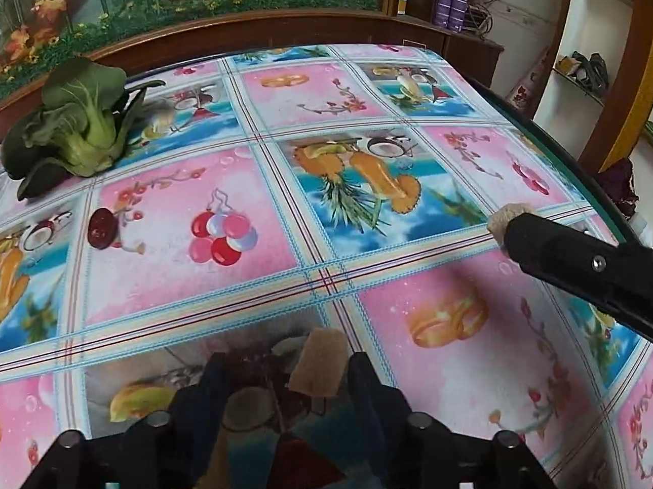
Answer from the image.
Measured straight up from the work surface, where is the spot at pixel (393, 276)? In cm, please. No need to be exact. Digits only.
0
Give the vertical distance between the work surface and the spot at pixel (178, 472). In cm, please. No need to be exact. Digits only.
5
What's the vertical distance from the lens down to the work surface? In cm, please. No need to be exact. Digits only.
13
